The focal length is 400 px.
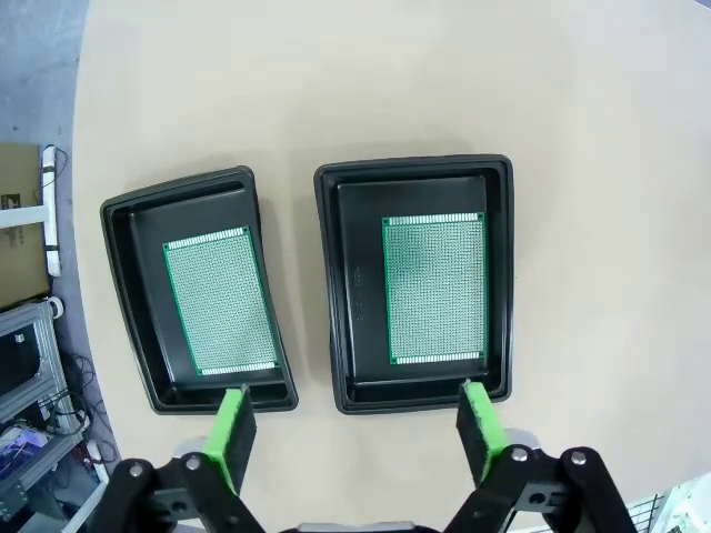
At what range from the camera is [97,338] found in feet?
1.093

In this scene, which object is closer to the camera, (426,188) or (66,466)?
(426,188)

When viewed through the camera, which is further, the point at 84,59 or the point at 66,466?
the point at 66,466

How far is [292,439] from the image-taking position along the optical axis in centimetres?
34.3

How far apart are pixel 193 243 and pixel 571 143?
319 millimetres

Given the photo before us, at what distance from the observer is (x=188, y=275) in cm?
31.4

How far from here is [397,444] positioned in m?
0.340

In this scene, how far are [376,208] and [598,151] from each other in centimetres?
19.5

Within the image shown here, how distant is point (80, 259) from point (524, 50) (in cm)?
43.3

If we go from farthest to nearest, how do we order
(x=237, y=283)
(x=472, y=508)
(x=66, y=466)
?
(x=66, y=466), (x=237, y=283), (x=472, y=508)

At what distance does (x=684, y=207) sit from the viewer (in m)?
0.285

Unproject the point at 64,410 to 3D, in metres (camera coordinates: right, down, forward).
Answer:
(-1.124, 0.534, 1.198)

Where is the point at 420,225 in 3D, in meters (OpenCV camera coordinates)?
(0.049, -0.035, 0.299)

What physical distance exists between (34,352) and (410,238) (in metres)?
1.490

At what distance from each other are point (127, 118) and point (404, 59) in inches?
9.40

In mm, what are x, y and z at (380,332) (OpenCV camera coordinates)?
(20, 48, 318)

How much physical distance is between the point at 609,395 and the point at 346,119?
0.349m

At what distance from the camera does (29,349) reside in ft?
3.550

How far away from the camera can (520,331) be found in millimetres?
314

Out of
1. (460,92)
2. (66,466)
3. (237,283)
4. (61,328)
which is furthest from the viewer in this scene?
(66,466)

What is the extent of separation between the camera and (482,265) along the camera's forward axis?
303mm

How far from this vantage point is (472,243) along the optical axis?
0.300m
